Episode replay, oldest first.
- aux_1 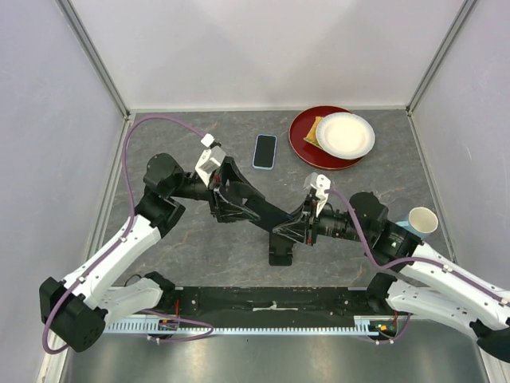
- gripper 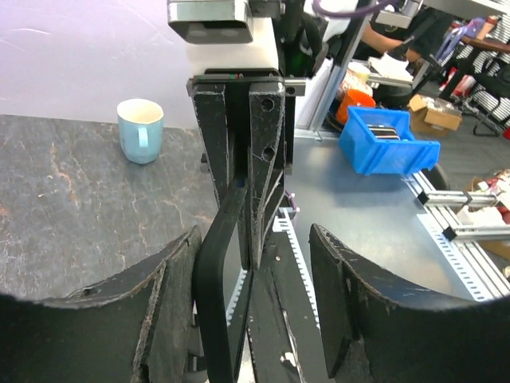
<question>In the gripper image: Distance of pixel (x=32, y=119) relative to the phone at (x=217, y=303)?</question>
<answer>0.742 metres</answer>
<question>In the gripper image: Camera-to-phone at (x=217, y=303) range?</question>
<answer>0.121 metres</answer>
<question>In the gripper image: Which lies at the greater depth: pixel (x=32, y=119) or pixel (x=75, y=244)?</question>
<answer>pixel (x=32, y=119)</answer>
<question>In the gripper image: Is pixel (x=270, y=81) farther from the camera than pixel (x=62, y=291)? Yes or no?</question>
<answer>no</answer>
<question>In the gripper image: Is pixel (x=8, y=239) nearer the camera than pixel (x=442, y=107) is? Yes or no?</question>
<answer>yes</answer>
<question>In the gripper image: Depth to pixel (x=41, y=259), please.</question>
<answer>0.460 metres</answer>
